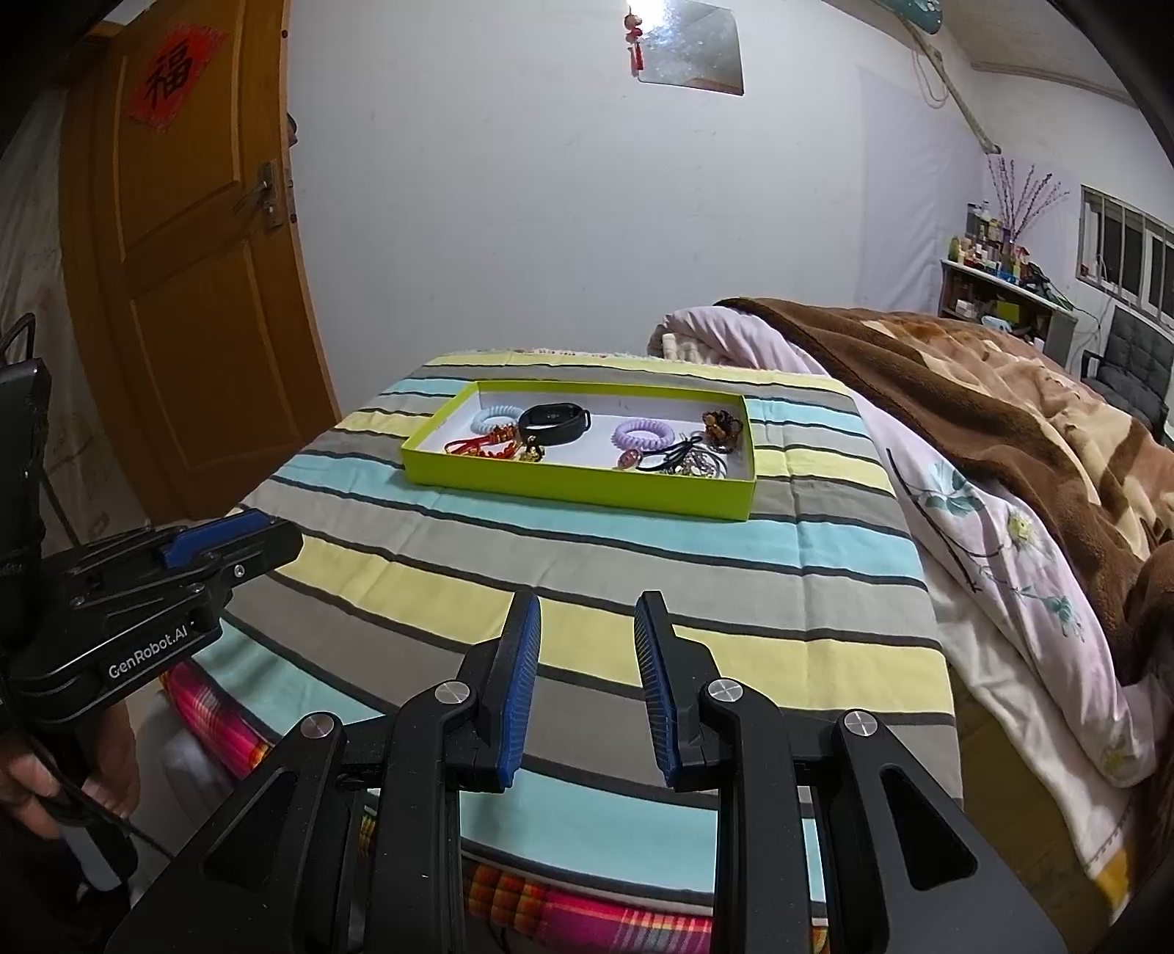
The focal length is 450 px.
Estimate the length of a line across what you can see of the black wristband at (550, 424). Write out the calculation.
Real size ≈ 7.1 cm
Opposite edges: (517, 427), (590, 422)
Size in the image = √((590 − 517)² + (427 − 422)²) = 73 px
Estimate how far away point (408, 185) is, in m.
1.059
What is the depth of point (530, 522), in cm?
32.1
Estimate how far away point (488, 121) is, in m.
0.994
